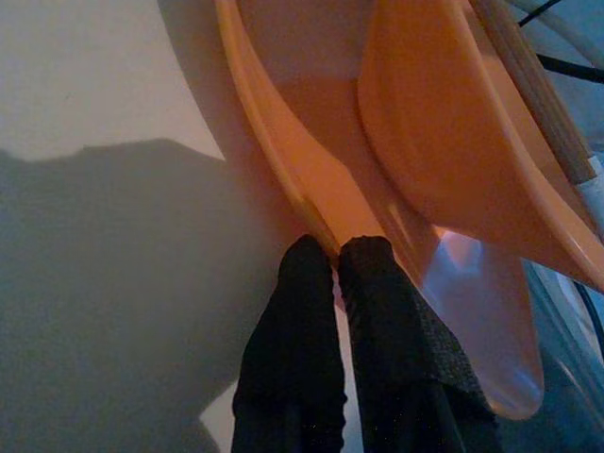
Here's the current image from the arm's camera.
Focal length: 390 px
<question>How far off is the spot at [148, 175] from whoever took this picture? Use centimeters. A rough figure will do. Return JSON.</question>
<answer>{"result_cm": 9}</answer>
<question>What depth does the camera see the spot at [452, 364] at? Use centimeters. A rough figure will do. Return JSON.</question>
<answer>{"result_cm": 6}</answer>
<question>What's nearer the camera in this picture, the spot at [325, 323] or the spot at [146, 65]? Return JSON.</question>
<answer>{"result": "spot at [325, 323]"}</answer>
